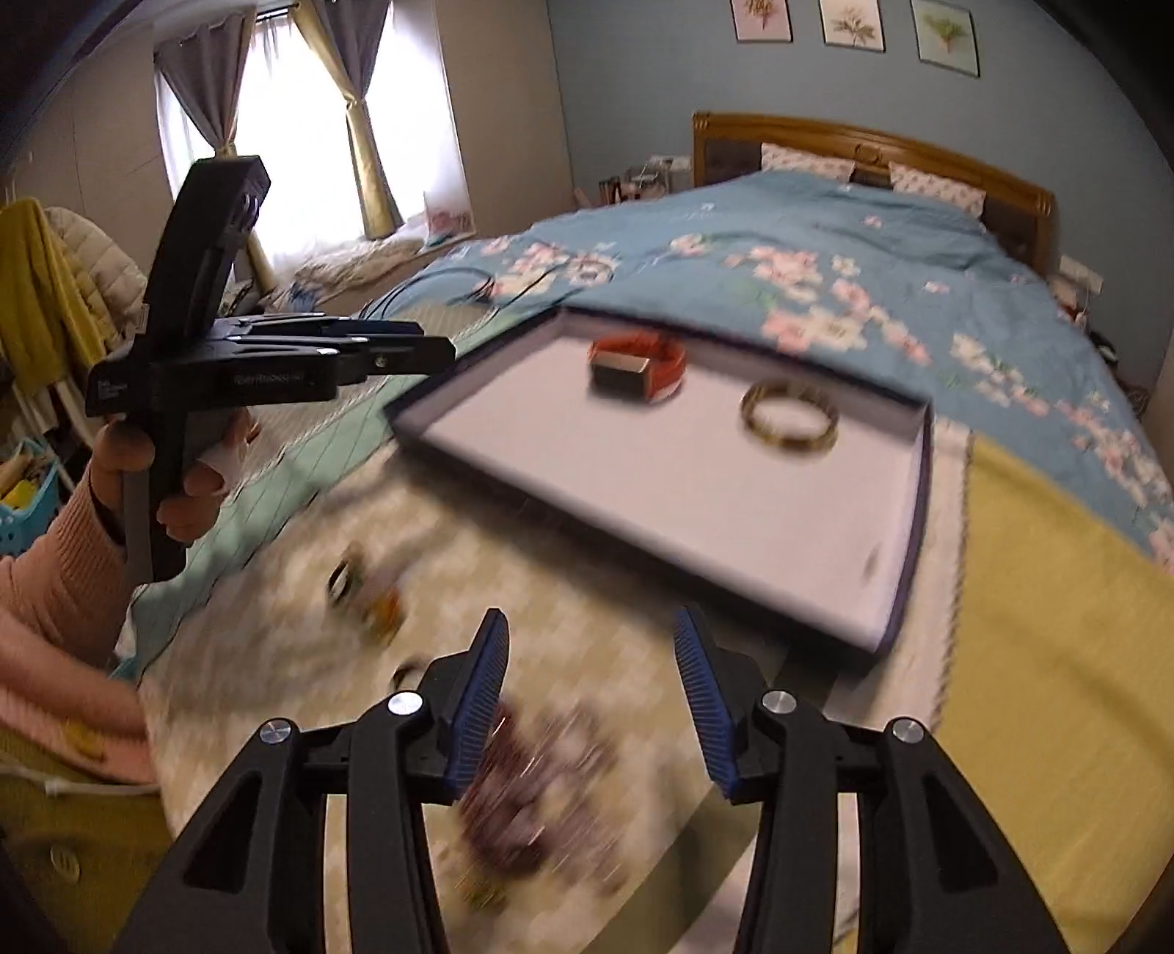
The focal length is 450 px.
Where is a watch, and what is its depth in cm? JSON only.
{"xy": [642, 365], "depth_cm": 26.8}
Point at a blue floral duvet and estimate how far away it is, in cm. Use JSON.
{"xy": [878, 282], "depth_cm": 64.8}
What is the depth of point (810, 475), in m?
0.222
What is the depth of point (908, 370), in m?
0.419
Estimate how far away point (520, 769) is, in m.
0.140
